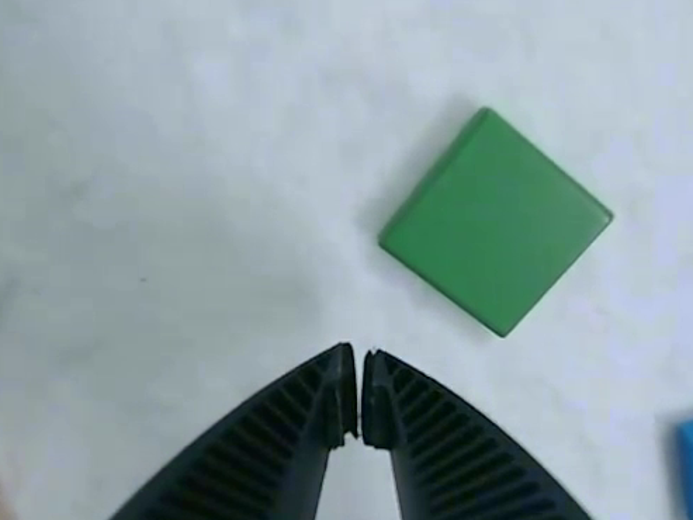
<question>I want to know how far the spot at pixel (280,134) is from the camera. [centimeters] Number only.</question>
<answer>14.2</answer>
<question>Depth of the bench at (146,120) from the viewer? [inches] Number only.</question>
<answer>5.6</answer>
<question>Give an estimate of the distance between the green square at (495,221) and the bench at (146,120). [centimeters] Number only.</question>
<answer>7.9</answer>
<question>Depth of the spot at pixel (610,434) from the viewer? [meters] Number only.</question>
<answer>0.156</answer>
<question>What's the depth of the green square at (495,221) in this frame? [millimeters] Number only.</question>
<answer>134</answer>
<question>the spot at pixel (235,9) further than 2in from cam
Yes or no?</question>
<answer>yes</answer>
